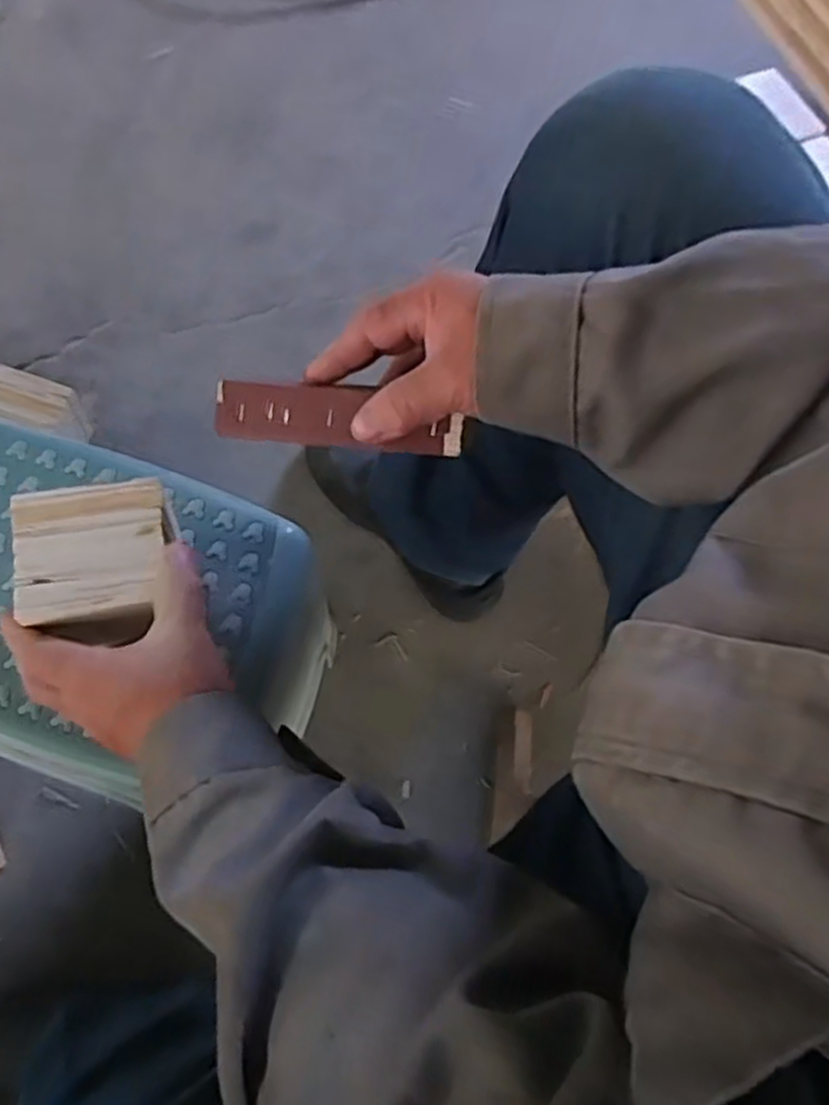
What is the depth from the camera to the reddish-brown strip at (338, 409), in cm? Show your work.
Opposite edges: (216, 407), (463, 425)
Real size across the line of sight ≈ 14.2 cm
Apparent size = √((463 − 216)² + (425 − 407)²) = 248 px
Focal length ≈ 810 px
Distance from the camera = focal length × real size ÷ apparent size = 810 × 14.2 ÷ 248 = 46.4 cm
